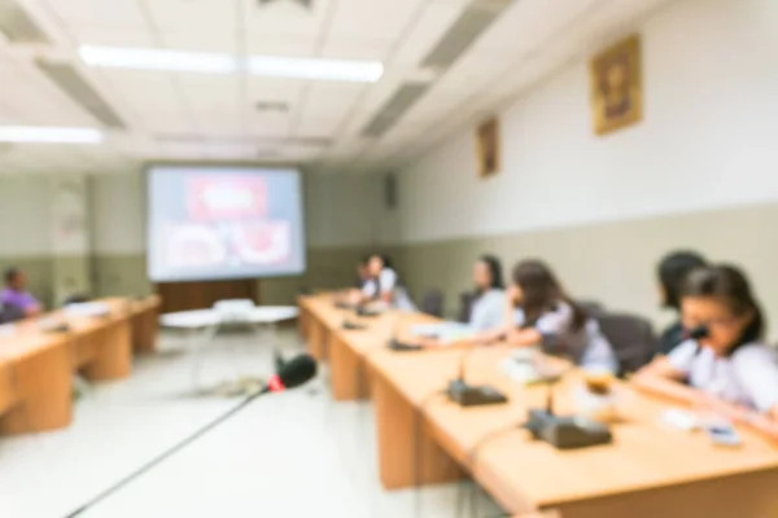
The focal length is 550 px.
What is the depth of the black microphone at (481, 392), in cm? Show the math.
Edge pixels: (463, 352), (503, 402)
Physical size across the view ~ 20.3 cm
Size in pixels = sqrt((503 - 463)**2 + (402 - 352)**2) = 64 px
Depth = focal length * physical size / size in pixels = 550 * 20.3 / 64 = 174.5 cm
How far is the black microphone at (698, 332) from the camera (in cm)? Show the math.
Edge pixels: (686, 337), (707, 328)
Physical size across the view ~ 7.6 cm
Size in pixels = sqrt((707 - 686)**2 + (337 - 328)**2) = 23 px
Depth = focal length * physical size / size in pixels = 550 * 7.6 / 23 = 181.7 cm
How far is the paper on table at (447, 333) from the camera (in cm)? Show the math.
Edge pixels: (413, 334), (477, 329)
Physical size across the view ~ 36.7 cm
Size in pixels = sqrt((477 - 413)**2 + (334 - 329)**2) = 64 px
Depth = focal length * physical size / size in pixels = 550 * 36.7 / 64 = 315.4 cm
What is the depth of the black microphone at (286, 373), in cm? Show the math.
Edge pixels: (261, 391), (317, 368)
Physical size across the view ~ 12.2 cm
Size in pixels = sqrt((317 - 261)**2 + (391 - 368)**2) = 61 px
Depth = focal length * physical size / size in pixels = 550 * 12.2 / 61 = 110.0 cm
